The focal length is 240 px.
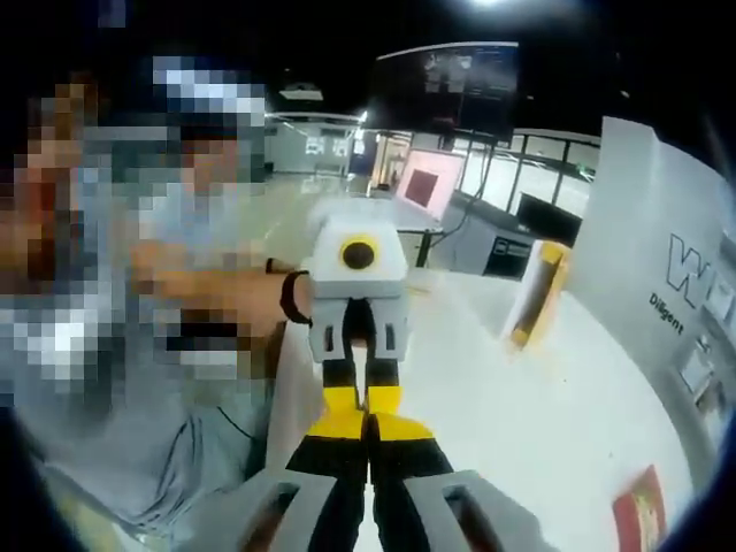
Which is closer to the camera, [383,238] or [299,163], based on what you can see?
[383,238]

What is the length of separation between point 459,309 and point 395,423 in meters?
0.533

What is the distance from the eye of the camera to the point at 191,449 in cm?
29.9

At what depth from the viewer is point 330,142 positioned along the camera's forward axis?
3.931m

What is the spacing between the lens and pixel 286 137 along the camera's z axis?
3.680 meters

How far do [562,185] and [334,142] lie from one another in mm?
4041

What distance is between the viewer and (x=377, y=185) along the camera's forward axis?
14.098 feet

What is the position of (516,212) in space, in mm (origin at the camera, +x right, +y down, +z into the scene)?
(2299, -1364, 3168)

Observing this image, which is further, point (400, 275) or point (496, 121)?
point (496, 121)

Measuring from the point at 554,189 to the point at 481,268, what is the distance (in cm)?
207.1

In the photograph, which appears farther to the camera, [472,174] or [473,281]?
[472,174]

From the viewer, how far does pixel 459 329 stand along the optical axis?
1.681 feet

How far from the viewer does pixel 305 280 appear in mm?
300

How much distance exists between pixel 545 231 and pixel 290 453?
11.789ft

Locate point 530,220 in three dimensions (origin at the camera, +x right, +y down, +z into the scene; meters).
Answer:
(2.309, -1.134, 2.839)

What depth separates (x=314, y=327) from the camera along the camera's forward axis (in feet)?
0.594

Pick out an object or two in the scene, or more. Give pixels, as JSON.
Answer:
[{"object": "red box", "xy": [639, 508]}]

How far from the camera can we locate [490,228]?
2.016 metres
